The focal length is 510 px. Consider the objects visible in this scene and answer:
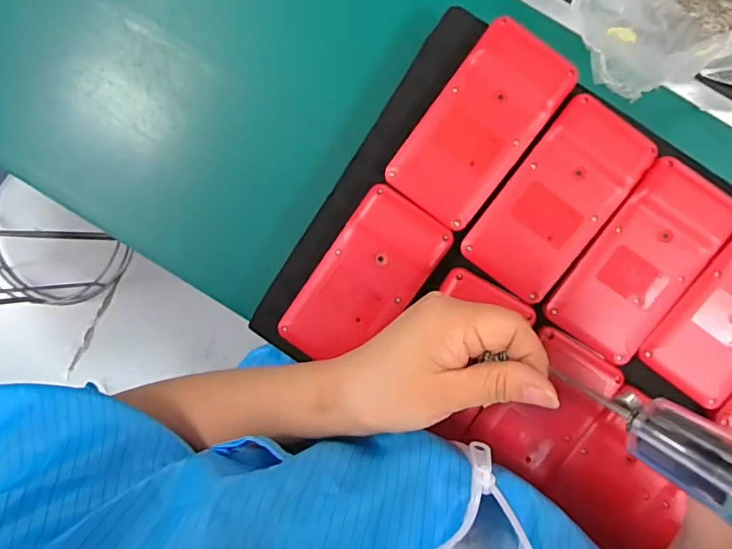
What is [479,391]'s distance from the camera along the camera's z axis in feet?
0.81

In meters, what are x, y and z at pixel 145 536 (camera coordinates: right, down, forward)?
(-0.089, 0.106, 0.206)

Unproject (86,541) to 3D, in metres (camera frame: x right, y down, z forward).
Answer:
(-0.110, 0.104, 0.200)

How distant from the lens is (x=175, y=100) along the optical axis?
15.05 inches

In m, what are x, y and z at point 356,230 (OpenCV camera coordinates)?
(-0.006, -0.028, 0.324)

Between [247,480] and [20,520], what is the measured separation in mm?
98

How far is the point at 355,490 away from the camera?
233 mm

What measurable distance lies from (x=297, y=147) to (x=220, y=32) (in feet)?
0.33

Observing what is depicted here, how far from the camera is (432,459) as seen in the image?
25.4 cm

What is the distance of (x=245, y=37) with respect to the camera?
1.248 ft

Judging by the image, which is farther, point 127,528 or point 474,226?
point 474,226

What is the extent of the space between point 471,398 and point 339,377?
69 millimetres

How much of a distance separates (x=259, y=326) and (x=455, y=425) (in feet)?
0.49

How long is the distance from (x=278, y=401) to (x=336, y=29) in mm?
274

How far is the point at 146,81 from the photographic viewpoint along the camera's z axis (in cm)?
38.2

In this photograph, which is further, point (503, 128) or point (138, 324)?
point (138, 324)

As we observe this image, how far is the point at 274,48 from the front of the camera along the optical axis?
383mm

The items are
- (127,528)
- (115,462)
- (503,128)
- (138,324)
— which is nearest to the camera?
(127,528)

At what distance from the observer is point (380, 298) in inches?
12.85

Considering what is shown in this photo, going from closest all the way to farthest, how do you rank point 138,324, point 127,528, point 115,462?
point 127,528
point 115,462
point 138,324

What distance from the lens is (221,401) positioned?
0.28 metres

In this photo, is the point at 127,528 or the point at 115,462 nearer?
the point at 127,528

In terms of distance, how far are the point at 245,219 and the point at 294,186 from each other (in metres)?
0.04
